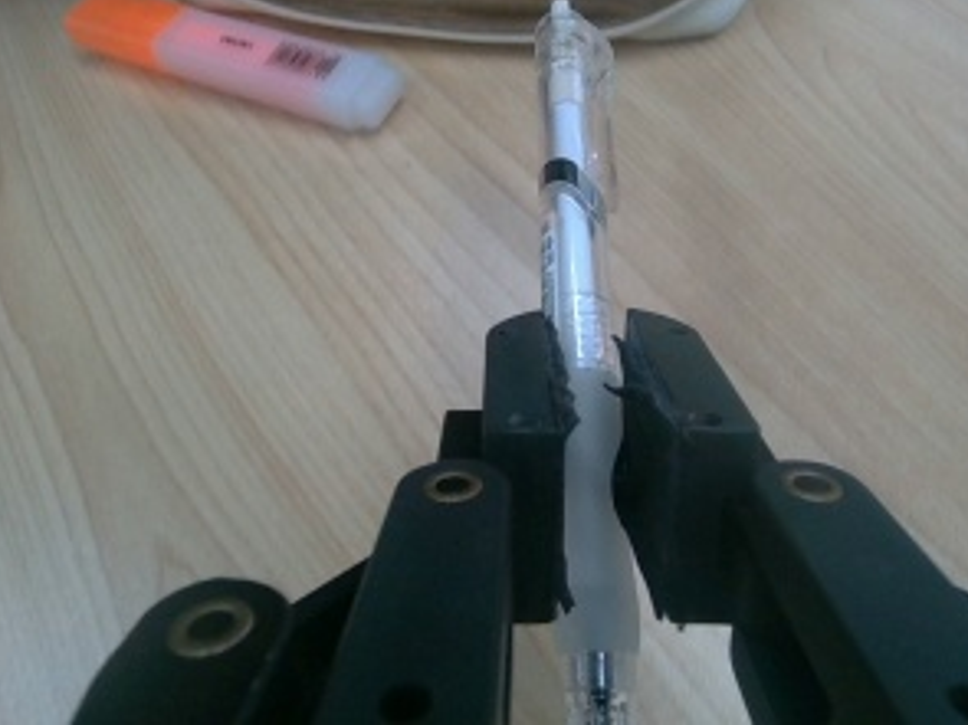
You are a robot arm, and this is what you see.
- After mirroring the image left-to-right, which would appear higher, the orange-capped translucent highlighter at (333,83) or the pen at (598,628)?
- the orange-capped translucent highlighter
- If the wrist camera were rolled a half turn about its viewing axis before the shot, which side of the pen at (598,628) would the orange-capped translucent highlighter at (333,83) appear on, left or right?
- right
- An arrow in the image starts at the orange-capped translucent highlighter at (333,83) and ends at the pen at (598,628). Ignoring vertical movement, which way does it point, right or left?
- right
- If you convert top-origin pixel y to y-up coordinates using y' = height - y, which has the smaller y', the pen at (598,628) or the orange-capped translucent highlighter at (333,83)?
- the pen
